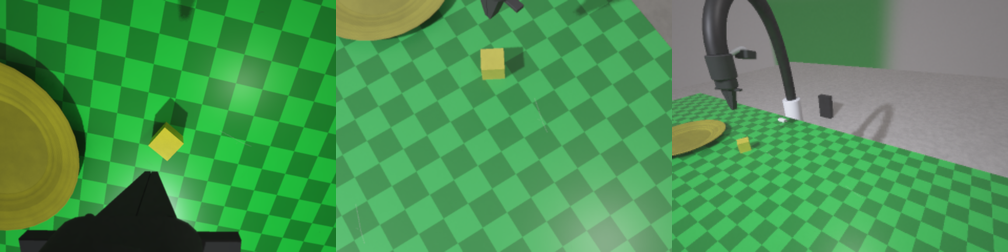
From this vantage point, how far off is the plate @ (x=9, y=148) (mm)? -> 296
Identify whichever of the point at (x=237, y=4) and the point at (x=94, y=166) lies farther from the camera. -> point at (x=94, y=166)
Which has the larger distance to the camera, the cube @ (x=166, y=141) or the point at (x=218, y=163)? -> point at (x=218, y=163)
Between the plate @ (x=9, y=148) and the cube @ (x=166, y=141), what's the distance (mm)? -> 240
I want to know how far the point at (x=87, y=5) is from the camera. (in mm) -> 246
